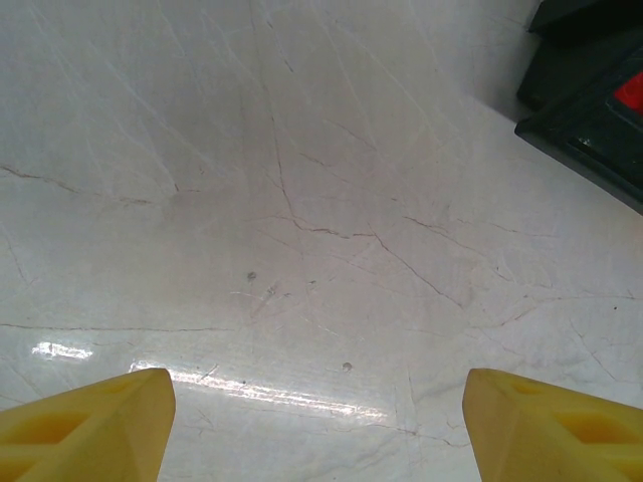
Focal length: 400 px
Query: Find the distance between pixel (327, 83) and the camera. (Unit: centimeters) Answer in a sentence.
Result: In camera coordinates, pixel (327, 83) has a depth of 15 cm.
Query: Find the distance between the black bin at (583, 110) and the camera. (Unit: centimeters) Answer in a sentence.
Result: In camera coordinates, the black bin at (583, 110) has a depth of 13 cm.
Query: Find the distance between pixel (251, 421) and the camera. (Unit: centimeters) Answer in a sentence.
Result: In camera coordinates, pixel (251, 421) has a depth of 17 cm.
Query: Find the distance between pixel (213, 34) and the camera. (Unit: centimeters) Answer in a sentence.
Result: In camera coordinates, pixel (213, 34) has a depth of 14 cm.
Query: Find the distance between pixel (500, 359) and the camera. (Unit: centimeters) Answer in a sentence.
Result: In camera coordinates, pixel (500, 359) has a depth of 20 cm.
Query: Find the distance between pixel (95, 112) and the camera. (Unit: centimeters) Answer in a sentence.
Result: In camera coordinates, pixel (95, 112) has a depth of 13 cm.
